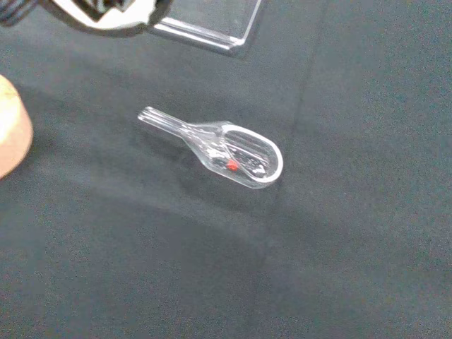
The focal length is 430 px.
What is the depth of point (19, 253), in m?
0.256
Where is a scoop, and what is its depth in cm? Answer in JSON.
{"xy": [233, 151], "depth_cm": 29.5}
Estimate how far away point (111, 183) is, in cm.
28.6
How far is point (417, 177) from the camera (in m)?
0.318
